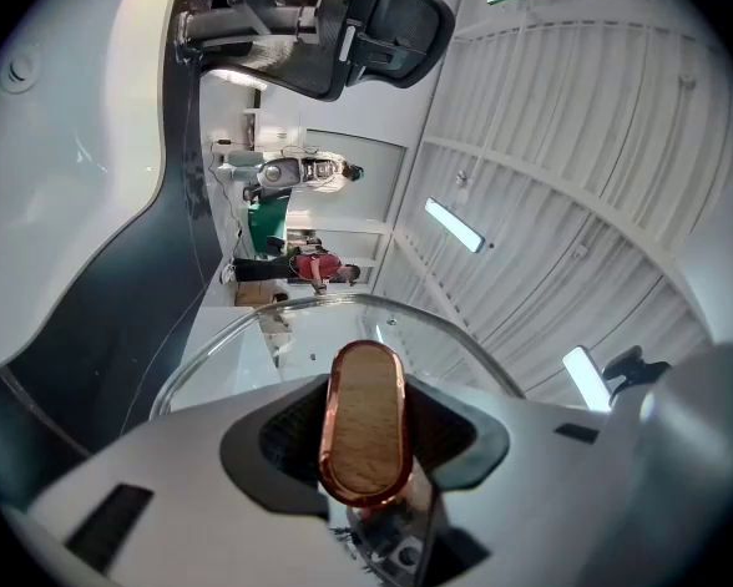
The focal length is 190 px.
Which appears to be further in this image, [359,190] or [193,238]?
[359,190]

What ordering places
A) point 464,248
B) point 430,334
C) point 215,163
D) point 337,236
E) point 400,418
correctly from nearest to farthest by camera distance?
point 400,418 < point 215,163 < point 464,248 < point 430,334 < point 337,236

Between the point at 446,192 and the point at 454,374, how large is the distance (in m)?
2.719

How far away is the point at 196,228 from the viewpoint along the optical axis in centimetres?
24.2

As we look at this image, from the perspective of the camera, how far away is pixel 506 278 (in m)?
1.739

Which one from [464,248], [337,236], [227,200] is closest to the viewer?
[227,200]

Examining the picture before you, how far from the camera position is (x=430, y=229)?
2963 mm

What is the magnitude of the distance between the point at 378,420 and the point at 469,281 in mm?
2562

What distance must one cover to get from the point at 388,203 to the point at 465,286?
231.4 centimetres

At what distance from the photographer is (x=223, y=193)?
1.544 metres

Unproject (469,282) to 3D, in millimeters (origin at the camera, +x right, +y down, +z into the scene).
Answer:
(1336, -136, 2263)

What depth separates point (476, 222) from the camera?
205.6cm

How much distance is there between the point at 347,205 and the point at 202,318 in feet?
10.333

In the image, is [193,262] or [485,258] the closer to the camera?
[193,262]

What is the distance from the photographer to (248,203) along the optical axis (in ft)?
7.700

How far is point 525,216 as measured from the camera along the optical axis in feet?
4.756

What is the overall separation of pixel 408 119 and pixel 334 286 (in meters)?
3.821

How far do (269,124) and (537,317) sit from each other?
12.106ft

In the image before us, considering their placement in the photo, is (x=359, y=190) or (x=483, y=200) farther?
(x=359, y=190)

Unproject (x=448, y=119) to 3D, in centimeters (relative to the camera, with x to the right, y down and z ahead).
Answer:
(130.2, -274.7, 214.3)

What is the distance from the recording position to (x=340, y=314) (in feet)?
15.786

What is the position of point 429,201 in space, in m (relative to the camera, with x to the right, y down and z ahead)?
(0.887, -1.290, 2.388)

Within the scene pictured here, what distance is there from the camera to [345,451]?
7.1 centimetres
